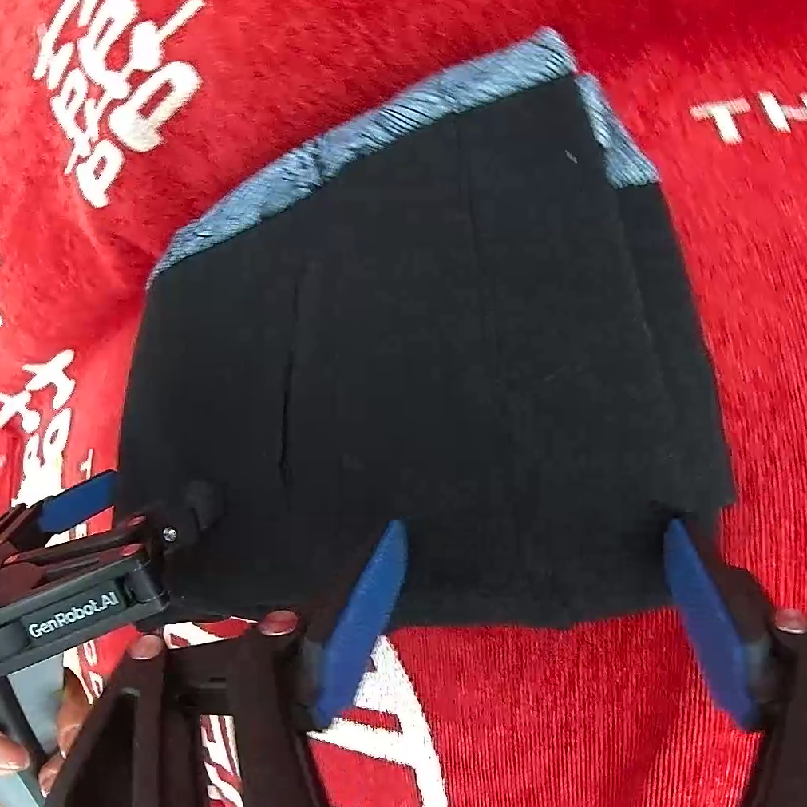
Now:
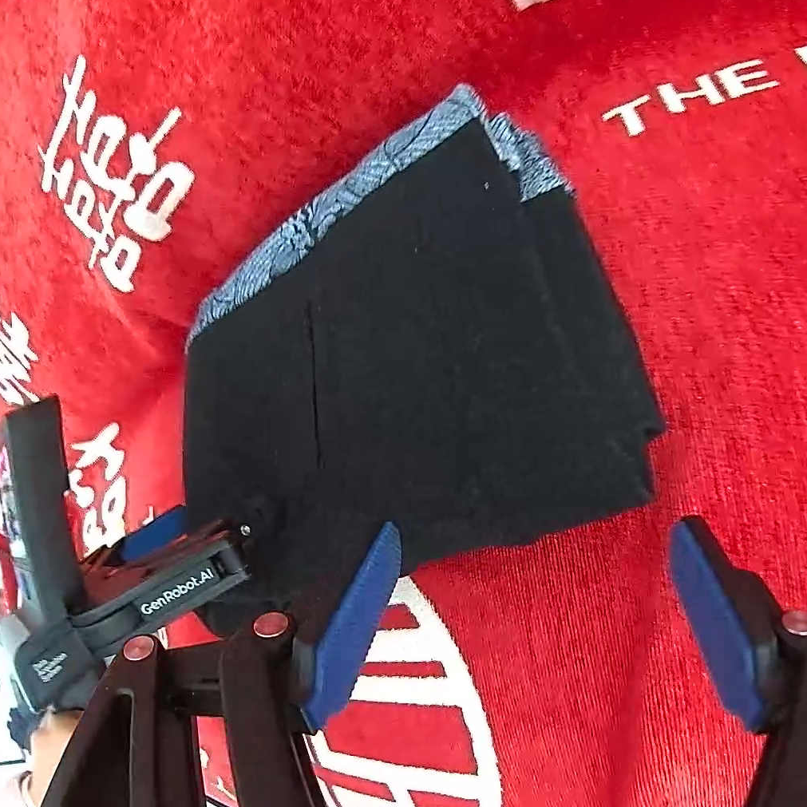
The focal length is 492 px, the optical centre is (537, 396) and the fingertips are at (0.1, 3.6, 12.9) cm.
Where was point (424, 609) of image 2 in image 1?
[386, 656]
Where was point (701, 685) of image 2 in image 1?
[707, 792]
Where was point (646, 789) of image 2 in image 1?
out of view
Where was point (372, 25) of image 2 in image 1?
out of view
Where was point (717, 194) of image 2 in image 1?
out of view
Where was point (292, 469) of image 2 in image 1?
[247, 456]
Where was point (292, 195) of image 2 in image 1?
[305, 123]
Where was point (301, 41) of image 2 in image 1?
out of view
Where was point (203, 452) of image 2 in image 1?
[145, 413]
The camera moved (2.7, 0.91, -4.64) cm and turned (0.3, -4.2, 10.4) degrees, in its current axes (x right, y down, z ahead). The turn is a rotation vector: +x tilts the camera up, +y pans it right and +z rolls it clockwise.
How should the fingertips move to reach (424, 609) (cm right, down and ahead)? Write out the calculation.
In image 1: (386, 656)
Lens distortion: too large to triangulate
Estimated depth: about 22.6 cm
Right of the camera: about -5.7 cm
Down from the camera: about 10.7 cm
From the fingertips = (right, down, depth) - fingertips = (-5.7, 10.7, 22.6) - (0.1, 3.6, 12.9) = (-5.8, 7.1, 9.7) cm
If I closed now, would that point be between the fingertips? no
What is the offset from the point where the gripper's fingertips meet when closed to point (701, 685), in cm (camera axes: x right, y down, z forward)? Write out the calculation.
In image 1: (707, 792)
Lens distortion: too large to triangulate
Estimated depth: about 15.7 cm
Right of the camera: about 6.3 cm
Down from the camera: about 11.1 cm
From the fingertips = (right, down, depth) - fingertips = (6.3, 11.1, 15.7) - (0.1, 3.6, 12.9) = (6.2, 7.5, 2.8) cm
If I closed now, would that point be between the fingertips? no
